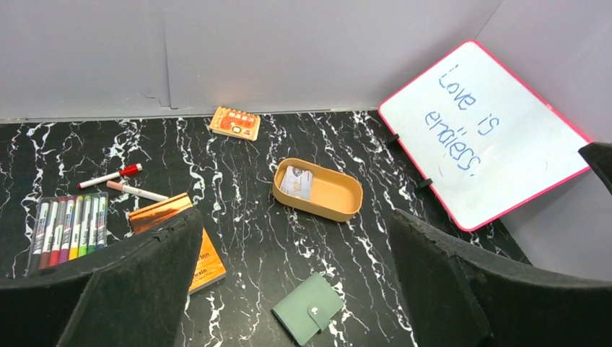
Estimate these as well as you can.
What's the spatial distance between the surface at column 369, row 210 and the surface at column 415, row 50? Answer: ~18 inches
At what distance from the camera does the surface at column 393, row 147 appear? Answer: Roughly 34 inches from the viewpoint.
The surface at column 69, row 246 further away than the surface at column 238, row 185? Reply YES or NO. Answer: NO
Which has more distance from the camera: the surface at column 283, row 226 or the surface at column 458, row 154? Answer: the surface at column 458, row 154
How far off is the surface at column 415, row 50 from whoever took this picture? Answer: About 32 inches.
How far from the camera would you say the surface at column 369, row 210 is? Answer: The depth is 28 inches.
